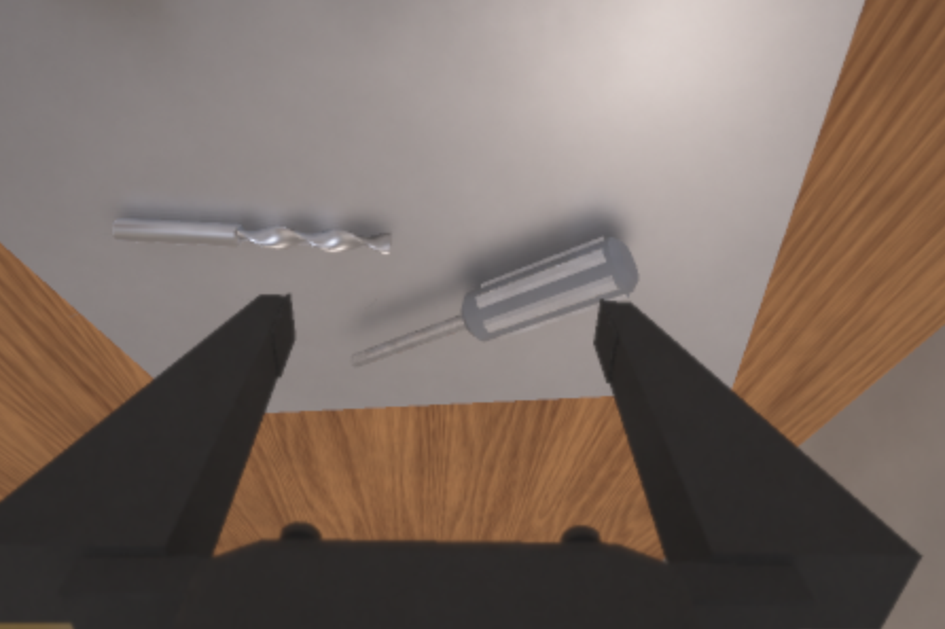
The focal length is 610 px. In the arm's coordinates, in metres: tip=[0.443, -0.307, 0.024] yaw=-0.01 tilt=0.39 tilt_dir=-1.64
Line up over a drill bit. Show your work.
Drill bit: pixel (238, 234)
Spot straight below the gripper: (455, 132)
Gap right in the image ≈ -0.078 m
Gap up in the image ≈ -0.046 m
Image right, in the arm's axes = (cos(yaw), sin(yaw)) = (cos(-0.01), sin(-0.01)) = (1.000, -0.010)
Image up, in the arm's axes = (-sin(yaw), cos(yaw)) = (0.010, 1.000)
Move = gap right × image right + gap up × image up = -0.078 × (1.000, -0.010) + (-0.046) × (0.010, 1.000) = (-0.078, -0.045) m
New position = tip + move = (0.443, -0.307) + (-0.078, -0.045) = (0.365, -0.352) m
Length of the move = √((-0.078)² + (-0.045)²) = 0.090 m
Already lined up (within 0.02 m)? 0.090 ≥ 0.02, so no
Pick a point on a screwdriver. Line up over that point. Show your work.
Screwdriver: pixel (530, 297)
Spot straight below the gripper: (455, 132)
Gap right in the image ≈ 0.030 m
Gap up in the image ≈ -0.061 m
Image right, in the arm's axes = (cos(yaw), sin(yaw)) = (cos(-0.01), sin(-0.01)) = (1.000, -0.010)
Image up, in the arm's axes = (-sin(yaw), cos(yaw)) = (0.010, 1.000)
Move = gap right × image right + gap up × image up = 0.030 × (1.000, -0.010) + (-0.061) × (0.010, 1.000) = (0.029, -0.061) m
New position = tip + move = (0.443, -0.307) + (0.029, -0.061) = (0.472, -0.368) m
Length of the move = √(0.029² + (-0.061)²) = 0.068 m
Already lined up (within 0.02 m)? 0.068 ≥ 0.02, so no
